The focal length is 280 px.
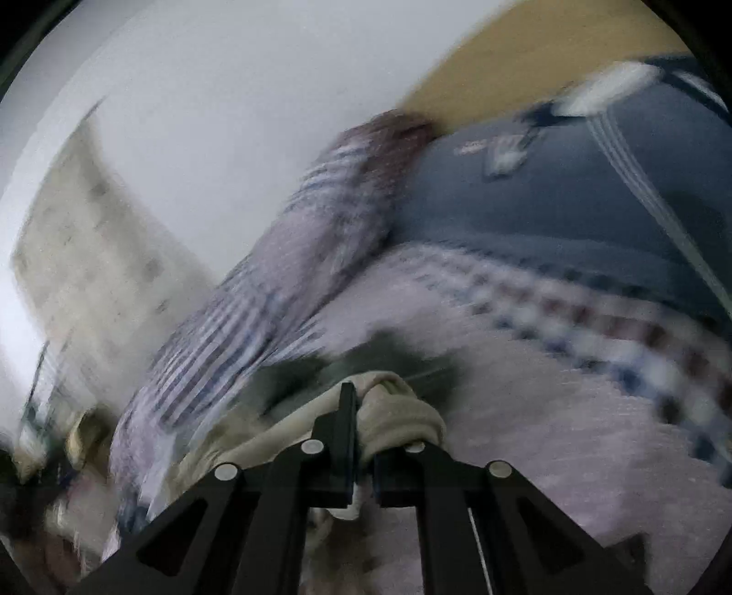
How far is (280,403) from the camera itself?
0.37 meters

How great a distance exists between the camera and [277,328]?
761 millimetres

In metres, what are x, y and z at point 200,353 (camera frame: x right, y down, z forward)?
(-0.494, 0.110, 0.760)

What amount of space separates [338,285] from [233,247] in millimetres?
631

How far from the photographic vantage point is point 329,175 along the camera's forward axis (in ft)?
2.37

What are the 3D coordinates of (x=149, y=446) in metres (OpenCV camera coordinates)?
(-0.778, 0.473, 0.735)

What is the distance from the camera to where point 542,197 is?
0.25 m

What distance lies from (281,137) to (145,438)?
1.34 metres

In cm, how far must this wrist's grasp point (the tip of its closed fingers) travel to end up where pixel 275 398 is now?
28.6

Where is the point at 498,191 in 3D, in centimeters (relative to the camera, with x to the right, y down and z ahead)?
(19.3, -17.7, 33.4)

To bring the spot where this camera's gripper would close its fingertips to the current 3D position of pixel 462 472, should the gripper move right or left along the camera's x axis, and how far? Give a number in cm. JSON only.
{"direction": "right", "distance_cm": 2.9}

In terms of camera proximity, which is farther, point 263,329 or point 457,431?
point 263,329

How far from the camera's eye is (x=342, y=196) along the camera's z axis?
0.71 meters

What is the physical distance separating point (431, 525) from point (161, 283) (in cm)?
140.8

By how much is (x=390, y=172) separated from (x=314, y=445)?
78.7 cm

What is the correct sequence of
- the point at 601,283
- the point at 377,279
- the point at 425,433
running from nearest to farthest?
the point at 425,433 < the point at 601,283 < the point at 377,279

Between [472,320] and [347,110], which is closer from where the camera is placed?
[472,320]

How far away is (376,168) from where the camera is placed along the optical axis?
708 millimetres

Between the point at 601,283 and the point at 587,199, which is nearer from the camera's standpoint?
the point at 587,199

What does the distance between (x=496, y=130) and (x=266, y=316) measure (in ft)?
2.33

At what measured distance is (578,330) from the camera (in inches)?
8.66

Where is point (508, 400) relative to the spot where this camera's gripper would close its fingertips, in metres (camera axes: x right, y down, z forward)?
(0.140, 0.043, 0.108)

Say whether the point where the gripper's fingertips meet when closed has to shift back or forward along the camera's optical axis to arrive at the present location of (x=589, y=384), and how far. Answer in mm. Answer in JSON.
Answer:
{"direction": "forward", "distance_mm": 42}

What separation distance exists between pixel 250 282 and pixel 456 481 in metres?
0.81

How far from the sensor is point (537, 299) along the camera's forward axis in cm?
29.5

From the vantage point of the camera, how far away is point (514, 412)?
22.0 centimetres

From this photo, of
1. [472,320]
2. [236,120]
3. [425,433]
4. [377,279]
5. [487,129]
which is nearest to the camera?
[425,433]
